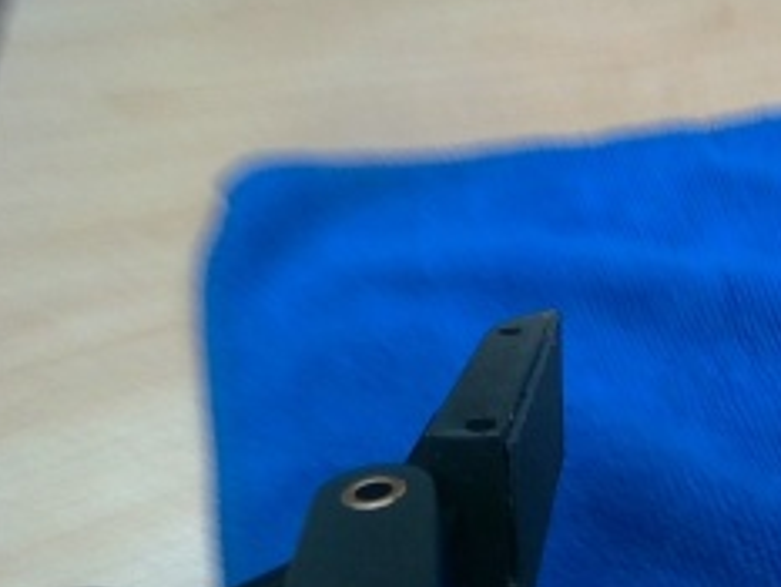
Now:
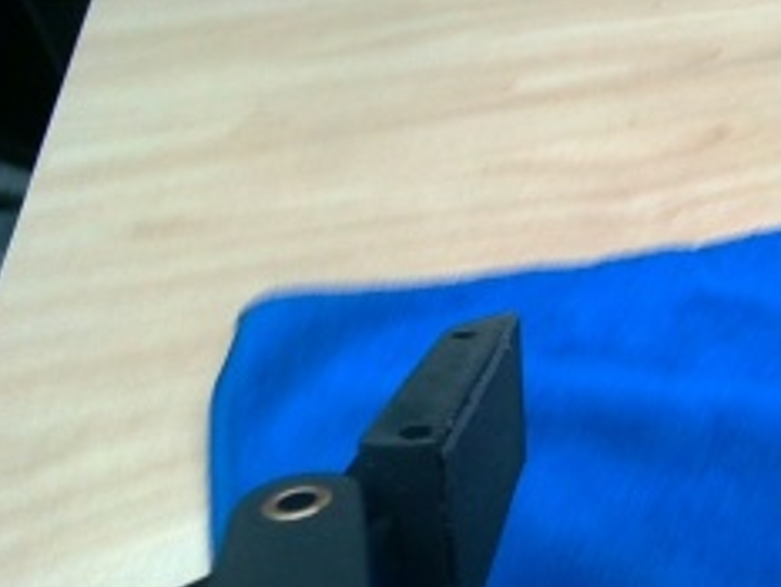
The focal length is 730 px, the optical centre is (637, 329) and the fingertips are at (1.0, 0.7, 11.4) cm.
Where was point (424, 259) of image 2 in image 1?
[418, 129]
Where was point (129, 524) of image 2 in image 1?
[116, 391]
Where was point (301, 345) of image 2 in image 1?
[292, 221]
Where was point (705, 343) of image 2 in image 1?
[713, 219]
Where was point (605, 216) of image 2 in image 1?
[606, 89]
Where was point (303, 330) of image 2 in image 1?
[293, 204]
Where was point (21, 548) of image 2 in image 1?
[12, 410]
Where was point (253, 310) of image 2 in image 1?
[239, 182]
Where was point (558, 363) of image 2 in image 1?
[562, 237]
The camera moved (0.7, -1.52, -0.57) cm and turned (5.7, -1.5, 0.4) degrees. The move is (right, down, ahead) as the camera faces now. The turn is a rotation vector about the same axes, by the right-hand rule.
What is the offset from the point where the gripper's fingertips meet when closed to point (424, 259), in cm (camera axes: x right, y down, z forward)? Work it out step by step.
In image 1: (418, 129)
Lens distortion: small
Without the rotation = (418, 129) rotated by (-5.7, 1.5, -0.4) degrees = (442, 208)
Shift in y = 208 - 259 = -51 px
Pixels from centre = 208 - 329 = -121 px
Depth = (focal length * move down - pixels from centre * move ahead) / shift = (730 * (-1.52) - (-121) * (-0.57)) / (-51) = (-1109.6 - 68.97) / (-51) = -1178.57 / (-51) = 23.1 cm
Right of the camera = (x - centre x) * depth / focal length = (424 - 637) * 23.1 / 730 = -6.7 cm
Down from the camera = (y - centre y) * depth / focal length = (259 - 329) * 23.1 / 730 = -2.2 cm
Offset = (right, down, depth) - fingertips = (-6.7, -2.2, 23.1) - (1.0, 0.7, 11.4) = (-7.7, -2.9, 11.7) cm
Is that point where the fingertips would close? no
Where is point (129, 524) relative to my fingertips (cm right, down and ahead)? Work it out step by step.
In image 1: (116, 391)
Lens distortion: small
Without the rotation = (116, 391) rotated by (-5.7, 1.5, -0.4) degrees = (138, 467)
Shift in y = 467 - 524 = -57 px
Pixels from centre = 467 - 329 = 138 px
Depth = (focal length * move down - pixels from centre * move ahead) / shift = (730 * (-1.52) - 138 * (-0.57)) / (-57) = (-1109.6 - (-78.66)) / (-57) = -1030.94 / (-57) = 18.1 cm
Right of the camera ~ -12.8 cm
Down from the camera ~ 4.9 cm
Offset = (right, down, depth) - fingertips = (-12.8, 4.9, 18.1) - (1.0, 0.7, 11.4) = (-13.8, 4.2, 6.7) cm
Is that point where the fingertips would close? no
